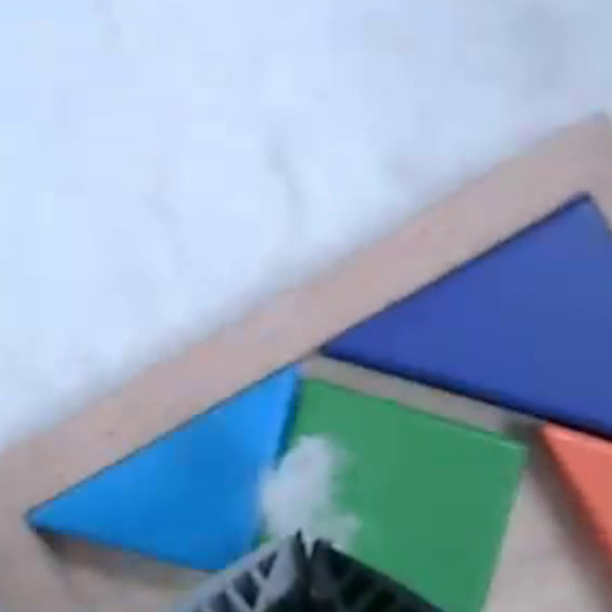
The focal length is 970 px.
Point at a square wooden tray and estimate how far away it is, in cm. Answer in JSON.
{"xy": [140, 406], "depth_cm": 14.4}
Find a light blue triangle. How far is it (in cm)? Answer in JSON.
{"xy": [181, 492], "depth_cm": 14.2}
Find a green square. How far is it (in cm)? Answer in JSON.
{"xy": [417, 492], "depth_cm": 14.2}
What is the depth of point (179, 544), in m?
0.142
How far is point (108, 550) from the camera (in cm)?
14.9
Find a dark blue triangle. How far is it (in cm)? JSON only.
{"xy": [535, 333], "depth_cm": 14.4}
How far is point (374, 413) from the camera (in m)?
0.143
